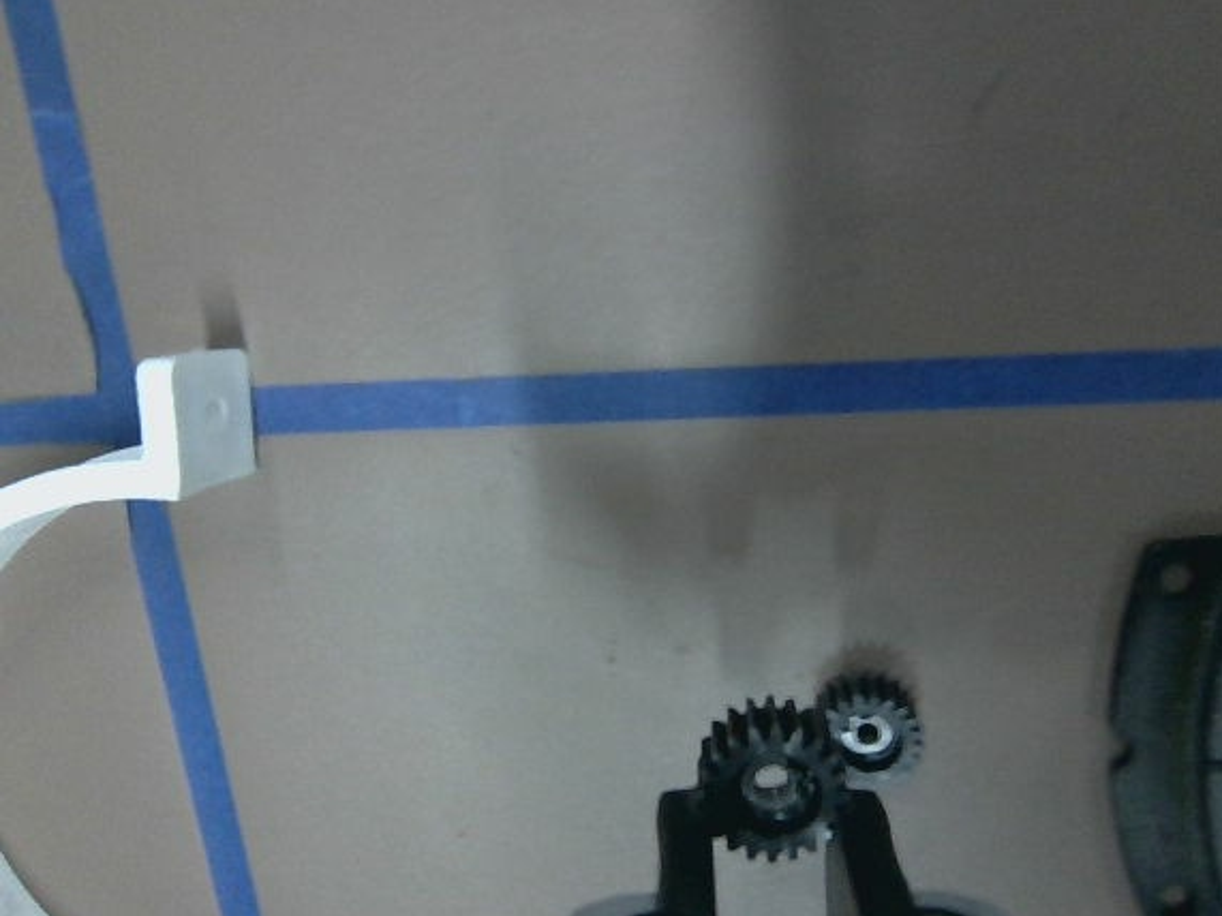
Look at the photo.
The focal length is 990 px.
Query: To pick up the gear at <773, 782>, how wide is it across (centimeters)? Number only.
Result: 2.1
Query: How far is the gear at <773, 782> from me, looking through this camera (centimeters)? Number only.
Result: 15.7
